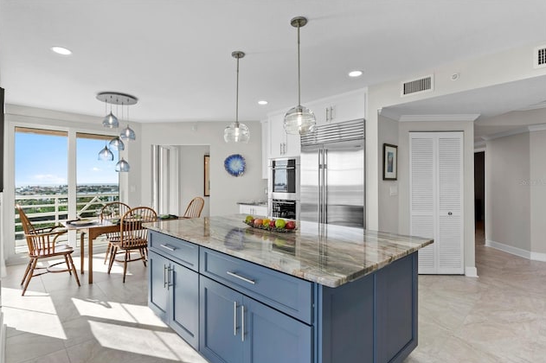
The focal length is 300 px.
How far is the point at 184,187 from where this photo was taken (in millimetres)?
7280

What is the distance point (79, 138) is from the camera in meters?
5.35

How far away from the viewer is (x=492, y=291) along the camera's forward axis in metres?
3.51

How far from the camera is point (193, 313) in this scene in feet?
7.20

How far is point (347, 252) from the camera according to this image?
1.73 m

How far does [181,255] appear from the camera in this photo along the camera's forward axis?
2318 millimetres

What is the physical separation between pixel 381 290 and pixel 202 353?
4.37 feet

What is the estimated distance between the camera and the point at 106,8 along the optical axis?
2076mm

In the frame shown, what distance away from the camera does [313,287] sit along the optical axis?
1.37 metres

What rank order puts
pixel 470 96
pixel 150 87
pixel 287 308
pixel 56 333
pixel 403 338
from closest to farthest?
pixel 287 308 < pixel 403 338 < pixel 56 333 < pixel 470 96 < pixel 150 87

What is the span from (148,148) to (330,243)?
5.14 m

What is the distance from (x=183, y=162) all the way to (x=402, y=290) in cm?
621

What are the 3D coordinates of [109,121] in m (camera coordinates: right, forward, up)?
(-2.09, 3.82, 0.77)

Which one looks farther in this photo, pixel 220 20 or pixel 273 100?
pixel 273 100

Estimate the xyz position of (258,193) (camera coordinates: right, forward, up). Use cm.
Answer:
(-30, 603, -24)

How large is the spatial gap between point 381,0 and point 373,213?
8.03 feet

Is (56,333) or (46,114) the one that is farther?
(46,114)

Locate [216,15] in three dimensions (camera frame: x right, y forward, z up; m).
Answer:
(-0.41, 2.18, 1.21)

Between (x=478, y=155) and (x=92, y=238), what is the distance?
10.8 meters

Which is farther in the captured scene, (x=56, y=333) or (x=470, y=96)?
(x=470, y=96)

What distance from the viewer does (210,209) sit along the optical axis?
239 inches

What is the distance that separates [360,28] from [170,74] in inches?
83.4

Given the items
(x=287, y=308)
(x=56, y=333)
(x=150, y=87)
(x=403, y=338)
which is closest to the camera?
(x=287, y=308)
